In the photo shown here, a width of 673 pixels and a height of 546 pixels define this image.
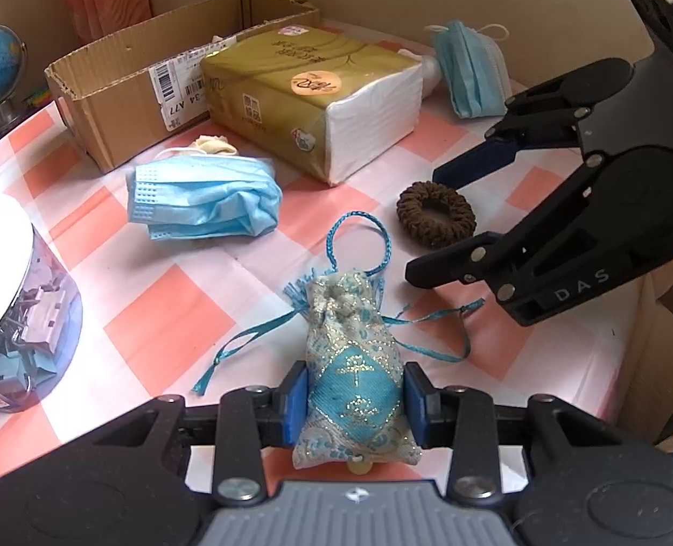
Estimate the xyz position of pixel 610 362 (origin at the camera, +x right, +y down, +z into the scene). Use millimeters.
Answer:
(139, 46, 166)

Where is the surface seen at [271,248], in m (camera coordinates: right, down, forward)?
(-0.036, -0.014, 0.218)

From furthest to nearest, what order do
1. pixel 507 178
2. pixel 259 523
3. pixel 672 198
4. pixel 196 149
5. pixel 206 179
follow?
1. pixel 507 178
2. pixel 196 149
3. pixel 206 179
4. pixel 672 198
5. pixel 259 523

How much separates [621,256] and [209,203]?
184mm

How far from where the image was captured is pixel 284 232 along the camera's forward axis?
8.83 inches

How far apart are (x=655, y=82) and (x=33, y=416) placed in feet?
1.12

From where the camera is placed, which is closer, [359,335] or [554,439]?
[554,439]

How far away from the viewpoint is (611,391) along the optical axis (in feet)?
0.52

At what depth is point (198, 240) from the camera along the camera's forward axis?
0.728 ft

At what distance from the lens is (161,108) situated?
0.26 meters

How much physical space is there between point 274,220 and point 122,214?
11.2 cm

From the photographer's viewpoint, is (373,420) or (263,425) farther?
(373,420)

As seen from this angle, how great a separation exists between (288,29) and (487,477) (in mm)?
321

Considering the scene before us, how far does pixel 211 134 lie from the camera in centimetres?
28.7

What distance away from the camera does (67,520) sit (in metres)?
0.04

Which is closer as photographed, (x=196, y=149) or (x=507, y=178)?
(x=196, y=149)

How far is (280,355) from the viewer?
7.02 inches

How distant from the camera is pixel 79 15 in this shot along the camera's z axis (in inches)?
25.42

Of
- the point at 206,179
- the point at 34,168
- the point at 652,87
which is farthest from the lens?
the point at 34,168

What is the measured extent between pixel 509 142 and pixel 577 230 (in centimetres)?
9.5

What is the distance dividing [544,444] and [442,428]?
0.03 meters

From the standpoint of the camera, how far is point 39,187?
0.27 metres

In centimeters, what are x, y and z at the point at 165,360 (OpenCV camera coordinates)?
(-8.3, 4.2, 17.9)
